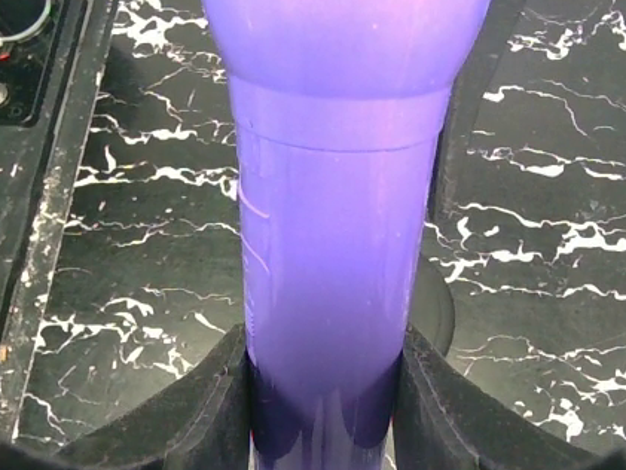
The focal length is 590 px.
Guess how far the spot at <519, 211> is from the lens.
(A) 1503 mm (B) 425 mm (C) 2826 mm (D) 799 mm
B
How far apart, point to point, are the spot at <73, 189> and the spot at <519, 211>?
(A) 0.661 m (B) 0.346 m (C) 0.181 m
B
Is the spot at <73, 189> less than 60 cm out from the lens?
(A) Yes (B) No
A
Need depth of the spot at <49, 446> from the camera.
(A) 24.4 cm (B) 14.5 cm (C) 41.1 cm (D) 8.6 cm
C
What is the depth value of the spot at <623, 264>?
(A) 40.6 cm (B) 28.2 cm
A
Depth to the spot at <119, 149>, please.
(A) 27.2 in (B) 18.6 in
B
